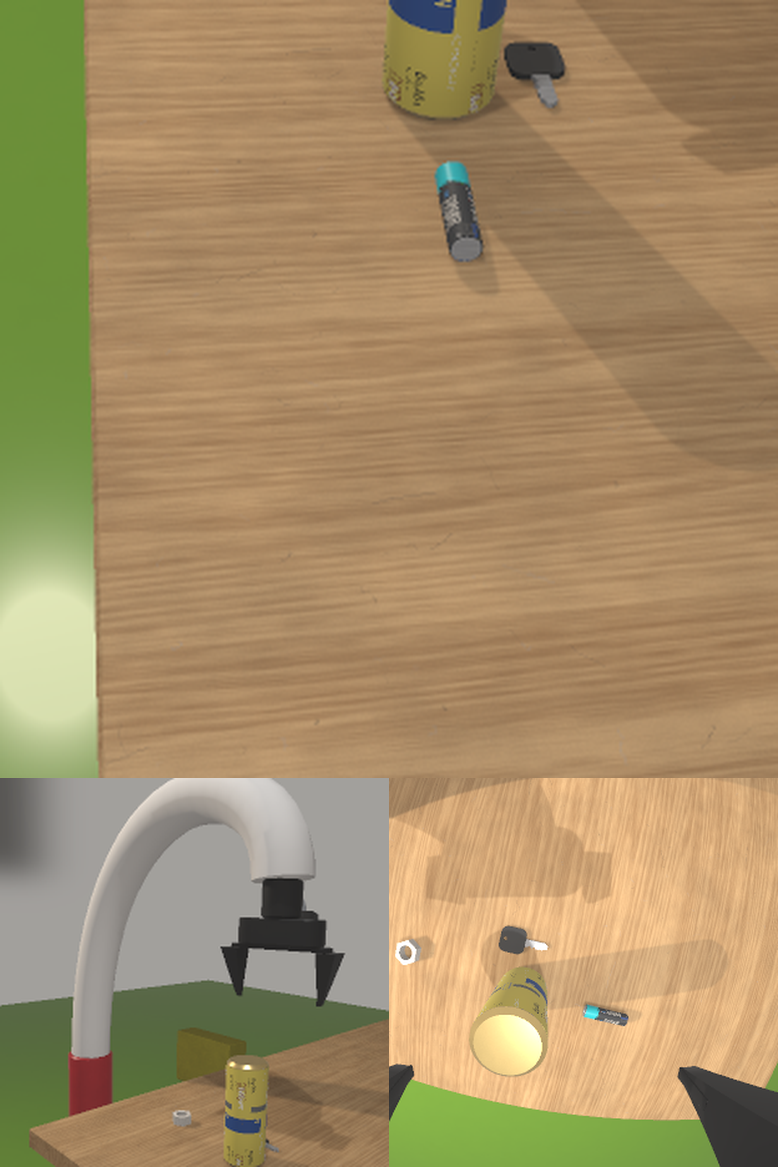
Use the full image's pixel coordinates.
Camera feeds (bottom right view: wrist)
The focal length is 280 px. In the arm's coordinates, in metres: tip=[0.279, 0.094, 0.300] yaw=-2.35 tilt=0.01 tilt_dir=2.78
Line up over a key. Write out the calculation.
Key: pixel (517, 940)
Spot straight below the gripper: (545, 966)
Offset right in the picture ≈ -0.030 m
Offset up in the picture ≈ 0.028 m
Picture right, in the arm's axes = (cos(yaw), sin(yaw)) = (cos(-2.35), sin(-2.35)) = (-0.703, -0.711)
Picture up, in the arm's axes = (-sin(yaw), cos(yaw)) = (0.711, -0.703)
Move = offset right × picture right + offset up × picture up = -0.030 × (-0.703, -0.711) + 0.028 × (0.711, -0.703) = (0.041, 0.002) m
New position = tip + move = (0.279, 0.094) + (0.041, 0.002) = (0.320, 0.096) m
Length of the move = √(0.041² + 0.002²) = 0.041 m
Already lined up (within 0.02 m)? 0.041 ≥ 0.02, so no
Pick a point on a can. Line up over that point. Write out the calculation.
Can: pixel (513, 1025)
Spot straight below the gripper: (545, 966)
Offset right in the picture ≈ -0.021 m
Offset up in the picture ≈ -0.010 m
Picture right, in the arm's axes = (cos(yaw), sin(yaw)) = (cos(-2.35), sin(-2.35)) = (-0.703, -0.711)
Picture up, in the arm's axes = (-sin(yaw), cos(yaw)) = (0.711, -0.703)
Move = offset right × picture right + offset up × picture up = -0.021 × (-0.703, -0.711) + (-0.010) × (0.711, -0.703) = (0.008, 0.022) m
New position = tip + move = (0.279, 0.094) + (0.008, 0.022) = (0.287, 0.116) m
Length of the move = √(0.008² + 0.022²) = 0.023 m
Already lined up (within 0.02 m)? 0.023 ≥ 0.02, so no
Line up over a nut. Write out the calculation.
Nut: pixel (402, 952)
Spot straight below the gripper: (545, 966)
Offset right in the picture ≈ -0.164 m
Offset up in the picture ≈ 0.018 m
Picture right, in the arm's axes = (cos(yaw), sin(yaw)) = (cos(-2.35), sin(-2.35)) = (-0.703, -0.711)
Picture up, in the arm's axes = (-sin(yaw), cos(yaw)) = (0.711, -0.703)
Move = offset right × picture right + offset up × picture up = -0.164 × (-0.703, -0.711) + 0.018 × (0.711, -0.703) = (0.128, 0.104) m
New position = tip + move = (0.279, 0.094) + (0.128, 0.104) = (0.407, 0.198) m
Length of the move = √(0.128² + 0.104²) = 0.165 m
Already lined up (within 0.02 m)? 0.165 ≥ 0.02, so no
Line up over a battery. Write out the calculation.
Battery: pixel (605, 1015)
Spot straight below the gripper: (545, 966)
Offset right in the picture ≈ 0.065 m
Offset up in the picture ≈ -0.052 m
Picture right, in the arm's axes = (cos(yaw), sin(yaw)) = (cos(-2.35), sin(-2.35)) = (-0.703, -0.711)
Picture up, in the arm's axes = (-sin(yaw), cos(yaw)) = (0.711, -0.703)
Move = offset right × picture right + offset up × picture up = 0.065 × (-0.703, -0.711) + (-0.052) × (0.711, -0.703) = (-0.083, -0.010) m
New position = tip + move = (0.279, 0.094) + (-0.083, -0.010) = (0.196, 0.084) m
Length of the move = √((-0.083)² + (-0.010)²) = 0.084 m
Already lined up (within 0.02 m)? 0.084 ≥ 0.02, so no
